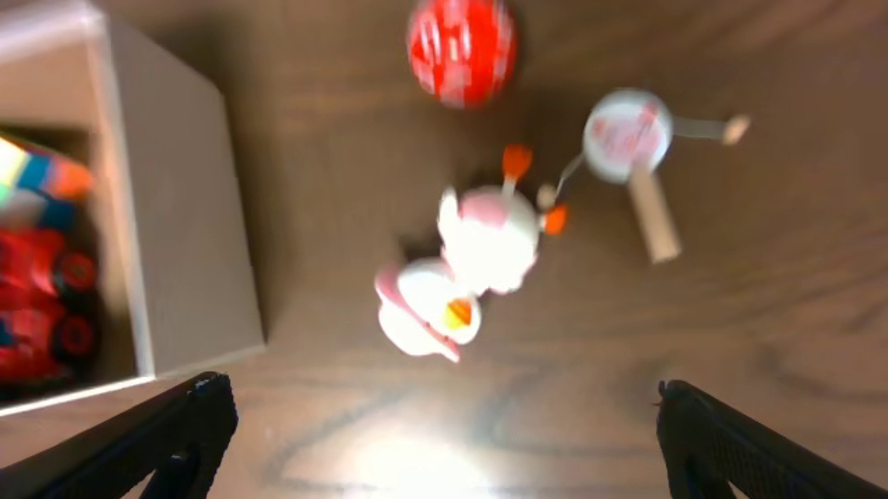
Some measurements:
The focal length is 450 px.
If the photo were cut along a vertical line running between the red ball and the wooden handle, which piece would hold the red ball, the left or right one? left
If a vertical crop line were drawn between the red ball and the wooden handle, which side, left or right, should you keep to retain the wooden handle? right
